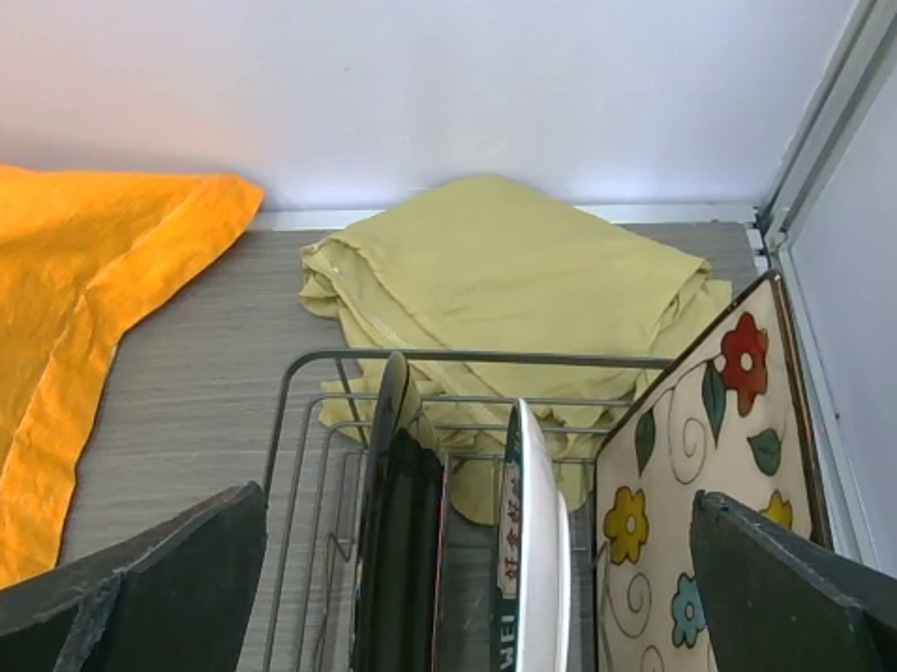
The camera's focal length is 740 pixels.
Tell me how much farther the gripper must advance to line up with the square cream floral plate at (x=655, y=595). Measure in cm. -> 9.4cm
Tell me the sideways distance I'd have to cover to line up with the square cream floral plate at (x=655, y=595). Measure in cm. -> 9.1cm right
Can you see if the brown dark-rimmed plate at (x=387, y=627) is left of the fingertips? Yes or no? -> yes
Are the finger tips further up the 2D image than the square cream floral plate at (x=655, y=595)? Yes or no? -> yes
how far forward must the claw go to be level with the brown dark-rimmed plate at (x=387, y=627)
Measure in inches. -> 1.0in
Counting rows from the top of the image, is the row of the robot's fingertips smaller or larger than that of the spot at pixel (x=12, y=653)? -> smaller
